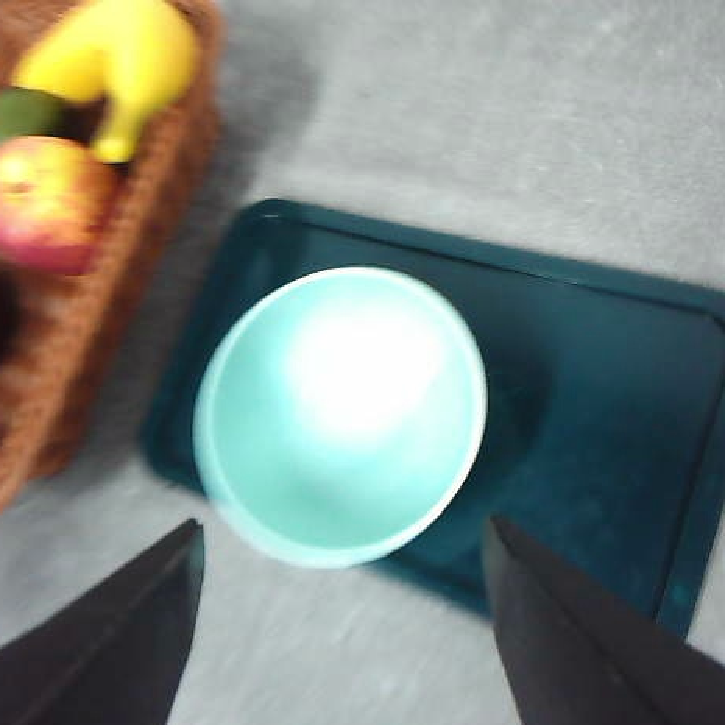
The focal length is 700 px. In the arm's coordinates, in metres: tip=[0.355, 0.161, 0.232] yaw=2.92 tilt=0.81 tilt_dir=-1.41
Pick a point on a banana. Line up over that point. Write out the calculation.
Banana: at (117, 64)
Spot straight below the gripper: (511, 601)
Error right in the image ≈ -0.139 m
Error up in the image ≈ 0.227 m
Image right, in the arm's axes = (cos(yaw), sin(yaw)) = (cos(2.92), sin(2.92)) = (-0.976, 0.220)
Image up, in the arm's axes = (-sin(yaw), cos(yaw)) = (-0.220, -0.976)
Move = error right · image right + error up · image up = -0.139 · (-0.976, 0.220) + 0.227 · (-0.220, -0.976) = (0.086, -0.252) m
Target = tip + move = (0.355, 0.161) + (0.086, -0.252) = (0.441, -0.091) m
Length of the move = √(0.086² + (-0.252)²) = 0.266 m
Lined up before the move (within 0.02 m)? 0.266 ≥ 0.02, so no
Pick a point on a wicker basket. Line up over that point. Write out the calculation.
Wicker basket: at (64, 392)
Spot straight below the gripper: (511, 601)
Error right in the image ≈ -0.188 m
Error up in the image ≈ 0.092 m
Image right, in the arm's axes = (cos(yaw), sin(yaw)) = (cos(2.92), sin(2.92)) = (-0.976, 0.220)
Image up, in the arm's axes = (-sin(yaw), cos(yaw)) = (-0.220, -0.976)
Move = error right · image right + error up · image up = -0.188 · (-0.976, 0.220) + 0.092 · (-0.220, -0.976) = (0.163, -0.131) m
Target = tip + move = (0.355, 0.161) + (0.163, -0.131) = (0.518, 0.030) m
Length of the move = √(0.163² + (-0.131)²) = 0.209 m
Lined up before the move (within 0.02 m)? 0.209 ≥ 0.02, so no
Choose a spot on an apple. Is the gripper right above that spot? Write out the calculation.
Apple: at (39, 205)
Spot straight below the gripper: (511, 601)
Error right in the image ≈ -0.200 m
Error up in the image ≈ 0.183 m
Image right, in the arm's axes = (cos(yaw), sin(yaw)) = (cos(2.92), sin(2.92)) = (-0.976, 0.220)
Image up, in the arm's axes = (-sin(yaw), cos(yaw)) = (-0.220, -0.976)
Move = error right · image right + error up · image up = -0.200 · (-0.976, 0.220) + 0.183 · (-0.220, -0.976) = (0.155, -0.223) m
Target = tip + move = (0.355, 0.161) + (0.155, -0.223) = (0.510, -0.062) m
Length of the move = √(0.155² + (-0.223)²) = 0.272 m
Lined up (within 0.02 m)? 0.272 ≥ 0.02, so no
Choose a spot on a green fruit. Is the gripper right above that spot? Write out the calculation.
Green fruit: at (5, 123)
Spot straight below the gripper: (511, 601)
Error right in the image ≈ -0.234 m
Error up in the image ≈ 0.242 m
Image right, in the arm's axes = (cos(yaw), sin(yaw)) = (cos(2.92), sin(2.92)) = (-0.976, 0.220)
Image up, in the arm's axes = (-sin(yaw), cos(yaw)) = (-0.220, -0.976)
Move = error right · image right + error up · image up = -0.234 · (-0.976, 0.220) + 0.242 · (-0.220, -0.976) = (0.175, -0.288) m
Target = tip + move = (0.355, 0.161) + (0.175, -0.288) = (0.530, -0.127) m
Length of the move = √(0.175² + (-0.288)²) = 0.337 m
Lined up (within 0.02 m)? 0.337 ≥ 0.02, so no
